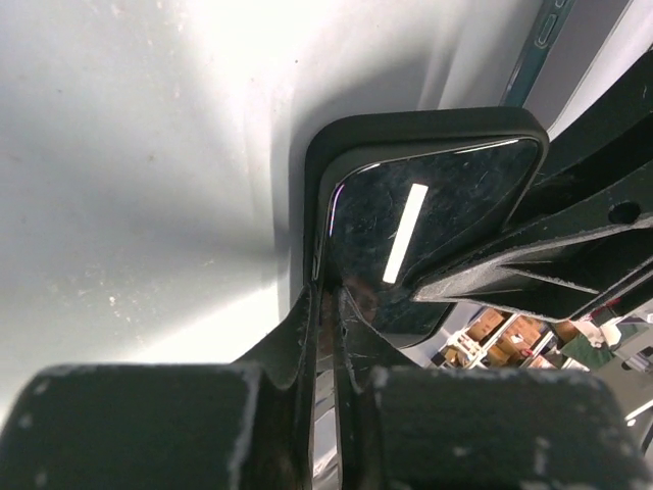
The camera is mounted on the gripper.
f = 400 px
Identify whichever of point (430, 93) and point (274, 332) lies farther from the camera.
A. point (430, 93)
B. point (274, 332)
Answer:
A.
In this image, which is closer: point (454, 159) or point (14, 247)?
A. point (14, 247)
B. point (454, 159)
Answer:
A.
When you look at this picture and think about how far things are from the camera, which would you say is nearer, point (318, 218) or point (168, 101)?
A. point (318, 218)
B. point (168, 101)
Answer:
B.
